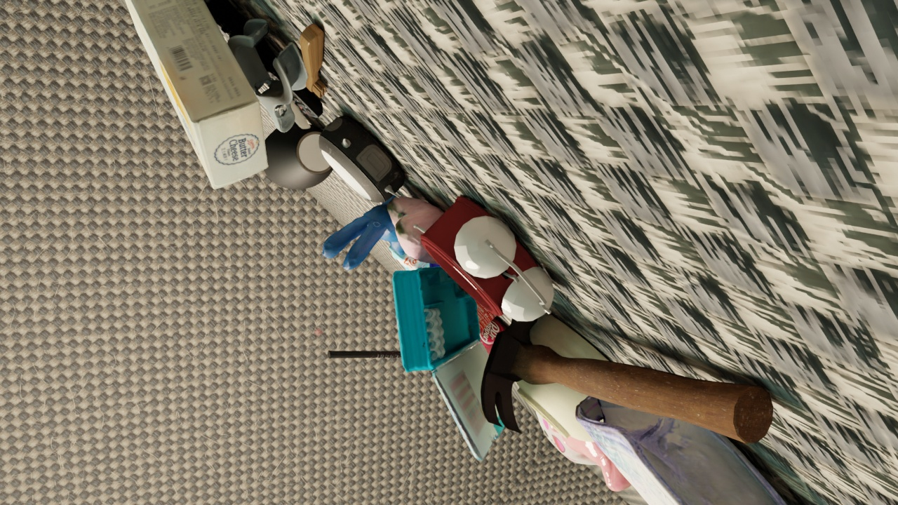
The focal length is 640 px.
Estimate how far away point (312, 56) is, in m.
0.495
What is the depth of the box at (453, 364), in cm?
66.5
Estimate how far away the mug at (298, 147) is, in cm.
81.4
